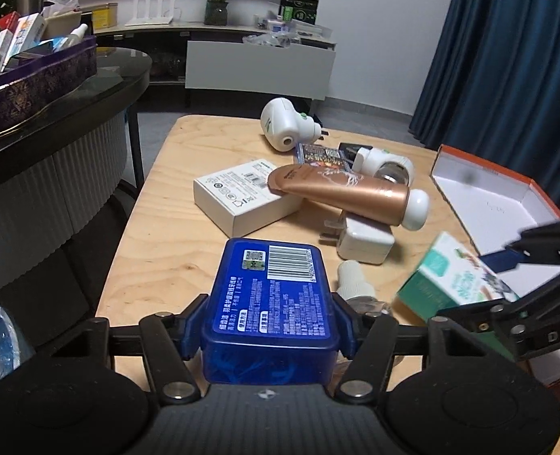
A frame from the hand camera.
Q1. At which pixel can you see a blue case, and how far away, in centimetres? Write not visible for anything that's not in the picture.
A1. (270, 295), 13.6 centimetres

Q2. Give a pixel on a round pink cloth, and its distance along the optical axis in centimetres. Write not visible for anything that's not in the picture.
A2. not visible

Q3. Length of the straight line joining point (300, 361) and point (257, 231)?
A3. 15.3 centimetres

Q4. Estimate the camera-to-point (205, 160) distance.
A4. 32.4 centimetres

